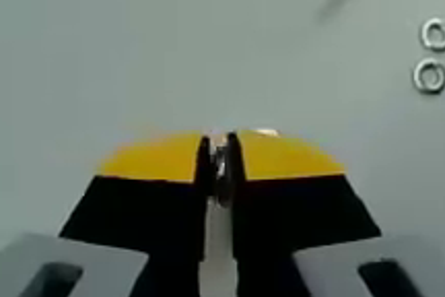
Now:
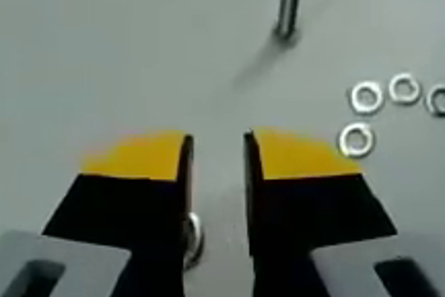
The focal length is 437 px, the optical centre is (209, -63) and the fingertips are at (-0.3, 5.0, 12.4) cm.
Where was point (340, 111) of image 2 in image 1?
[412, 47]
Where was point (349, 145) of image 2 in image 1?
[423, 80]
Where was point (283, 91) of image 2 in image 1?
[355, 28]
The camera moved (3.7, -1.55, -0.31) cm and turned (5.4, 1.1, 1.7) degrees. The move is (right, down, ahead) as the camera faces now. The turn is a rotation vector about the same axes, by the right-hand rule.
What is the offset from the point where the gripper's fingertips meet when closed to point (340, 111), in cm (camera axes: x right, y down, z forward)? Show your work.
Same point in image 1: (412, 47)
Lens distortion: too large to triangulate
Estimated depth: about 20.7 cm
Right of the camera: about 6.8 cm
Down from the camera: about 9.0 cm
Offset = (right, down, depth) - fingertips = (6.8, 9.0, 20.7) - (-0.3, 5.0, 12.4) = (7.1, 4.0, 8.3) cm
If I closed now, would that point be between the fingertips? no
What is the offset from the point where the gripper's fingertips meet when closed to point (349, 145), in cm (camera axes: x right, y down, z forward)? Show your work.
Same point in image 1: (423, 80)
Lens distortion: too large to triangulate
Estimated depth: about 19.3 cm
Right of the camera: about 7.0 cm
Down from the camera: about 10.4 cm
Offset = (right, down, depth) - fingertips = (7.0, 10.4, 19.3) - (-0.3, 5.0, 12.4) = (7.3, 5.4, 6.9) cm
If I closed now, would that point be between the fingertips? no
